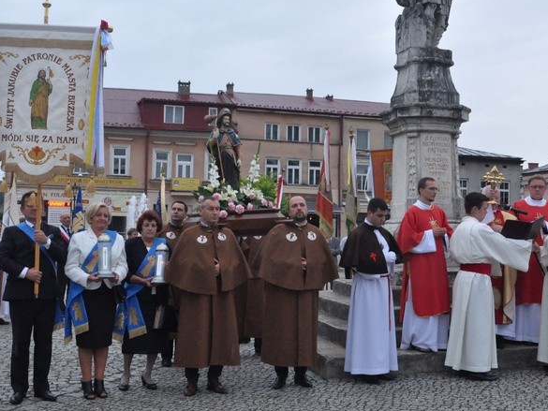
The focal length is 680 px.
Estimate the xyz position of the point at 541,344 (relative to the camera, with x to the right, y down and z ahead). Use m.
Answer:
(2.95, 1.54, 7.56)

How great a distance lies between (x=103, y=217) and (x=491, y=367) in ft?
14.1

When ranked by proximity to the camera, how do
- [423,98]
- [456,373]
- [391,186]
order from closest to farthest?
1. [456,373]
2. [423,98]
3. [391,186]

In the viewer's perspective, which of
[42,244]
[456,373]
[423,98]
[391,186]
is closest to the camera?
[42,244]

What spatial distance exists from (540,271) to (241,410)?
13.4 ft

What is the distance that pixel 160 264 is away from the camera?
681 cm

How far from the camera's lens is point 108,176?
134 feet

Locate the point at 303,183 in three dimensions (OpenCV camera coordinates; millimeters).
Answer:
(1856, -1378, 43701)

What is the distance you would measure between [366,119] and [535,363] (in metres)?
37.2

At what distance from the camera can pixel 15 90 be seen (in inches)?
257

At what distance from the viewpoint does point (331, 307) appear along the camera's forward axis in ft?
30.9

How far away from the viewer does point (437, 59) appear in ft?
33.8

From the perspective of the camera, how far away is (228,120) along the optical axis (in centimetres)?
1069

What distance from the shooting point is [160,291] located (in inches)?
276

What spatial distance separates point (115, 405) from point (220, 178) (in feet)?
16.6

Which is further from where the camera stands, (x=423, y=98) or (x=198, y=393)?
(x=423, y=98)

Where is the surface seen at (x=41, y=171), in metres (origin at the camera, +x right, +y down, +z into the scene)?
(-2.25, -0.33, 6.58)

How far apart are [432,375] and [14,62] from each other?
5395 mm

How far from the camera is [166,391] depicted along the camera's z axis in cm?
687

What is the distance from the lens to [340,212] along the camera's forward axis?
138 feet

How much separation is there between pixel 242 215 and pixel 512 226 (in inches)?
141

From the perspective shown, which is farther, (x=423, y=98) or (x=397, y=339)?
(x=423, y=98)

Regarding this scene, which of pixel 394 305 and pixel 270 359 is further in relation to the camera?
pixel 394 305
